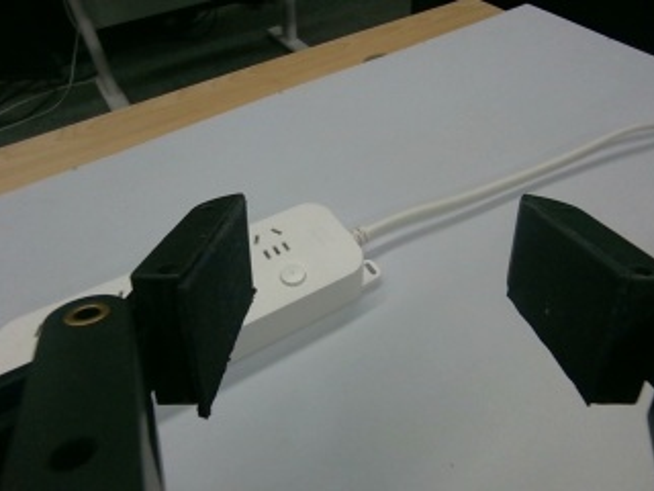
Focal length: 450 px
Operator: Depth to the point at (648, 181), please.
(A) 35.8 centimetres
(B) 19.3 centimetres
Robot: (A)
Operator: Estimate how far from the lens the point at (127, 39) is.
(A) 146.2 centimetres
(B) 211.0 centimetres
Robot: (B)
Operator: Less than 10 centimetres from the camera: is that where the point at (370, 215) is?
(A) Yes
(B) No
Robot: (B)
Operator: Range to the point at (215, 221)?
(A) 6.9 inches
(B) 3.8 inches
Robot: (B)
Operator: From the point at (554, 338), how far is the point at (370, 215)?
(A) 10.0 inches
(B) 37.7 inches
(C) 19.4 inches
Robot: (A)
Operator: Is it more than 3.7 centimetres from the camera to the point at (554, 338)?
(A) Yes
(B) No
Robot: (A)
